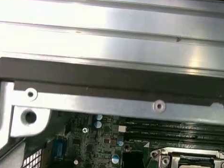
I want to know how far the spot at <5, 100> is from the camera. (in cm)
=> Around 7.6cm
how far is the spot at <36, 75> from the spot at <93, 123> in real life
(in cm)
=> Around 15.4cm
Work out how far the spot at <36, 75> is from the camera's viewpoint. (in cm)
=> Around 7.4cm
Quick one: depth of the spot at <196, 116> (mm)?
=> Around 73mm
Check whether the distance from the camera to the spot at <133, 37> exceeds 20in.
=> No
